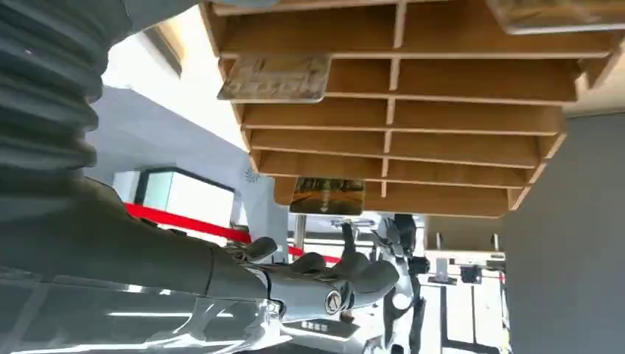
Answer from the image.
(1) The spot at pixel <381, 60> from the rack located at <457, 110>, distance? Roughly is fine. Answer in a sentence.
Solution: The spot at pixel <381, 60> and the rack located at <457, 110> are 60 mm apart.
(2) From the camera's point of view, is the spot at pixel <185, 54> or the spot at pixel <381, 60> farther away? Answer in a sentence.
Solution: Of the two, the spot at pixel <381, 60> and the spot at pixel <185, 54>, the farther is the spot at pixel <185, 54>.
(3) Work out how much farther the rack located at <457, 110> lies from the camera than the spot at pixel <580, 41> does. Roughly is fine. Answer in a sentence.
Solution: Seen from the camera, the rack located at <457, 110> lies further off than the spot at pixel <580, 41> by about 48 mm.
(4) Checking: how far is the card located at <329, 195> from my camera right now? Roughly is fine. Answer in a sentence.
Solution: The photo places the card located at <329, 195> at a depth of 250 mm.
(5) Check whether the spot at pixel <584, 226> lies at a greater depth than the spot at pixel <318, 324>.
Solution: no
